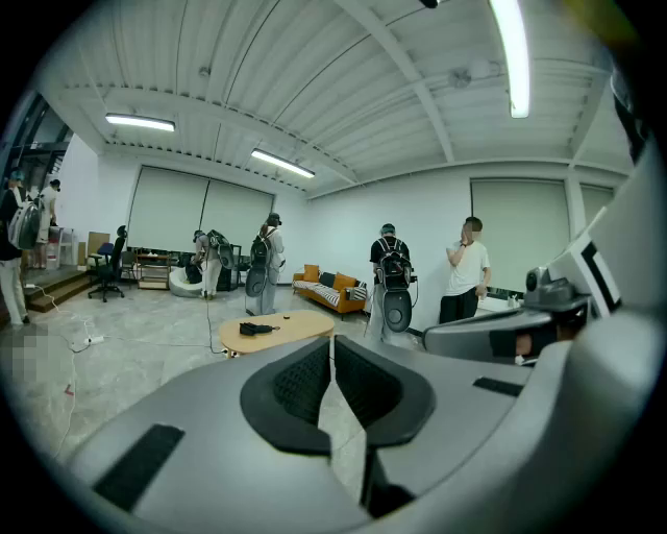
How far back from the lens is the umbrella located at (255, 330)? 102.1 centimetres
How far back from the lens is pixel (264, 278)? 212.5 centimetres
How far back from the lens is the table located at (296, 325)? 126.5 centimetres
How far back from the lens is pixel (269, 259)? 212.9 centimetres
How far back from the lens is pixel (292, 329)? 120.7 centimetres
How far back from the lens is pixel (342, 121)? 168.7 centimetres
